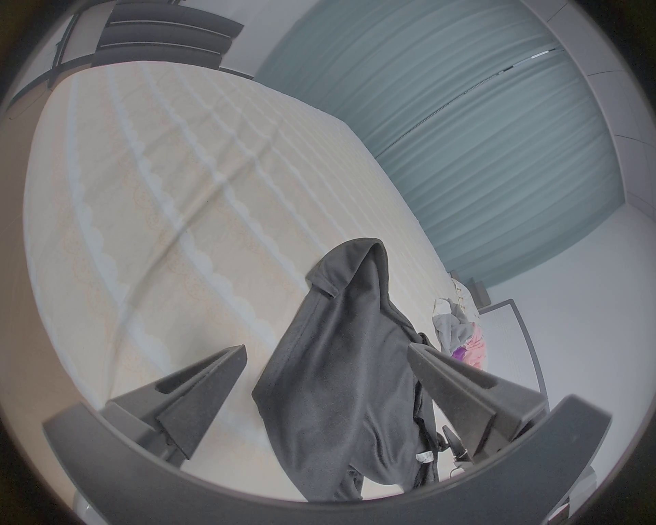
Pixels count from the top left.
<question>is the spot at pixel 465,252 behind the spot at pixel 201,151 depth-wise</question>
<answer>Yes.</answer>
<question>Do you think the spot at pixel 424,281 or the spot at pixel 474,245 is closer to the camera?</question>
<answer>The spot at pixel 424,281.</answer>
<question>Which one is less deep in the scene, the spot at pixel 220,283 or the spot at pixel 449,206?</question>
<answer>The spot at pixel 220,283.</answer>
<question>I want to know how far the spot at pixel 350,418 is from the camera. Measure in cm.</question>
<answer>12.9 centimeters.</answer>
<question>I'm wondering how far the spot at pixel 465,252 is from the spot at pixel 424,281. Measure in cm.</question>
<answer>125.1 centimeters.</answer>
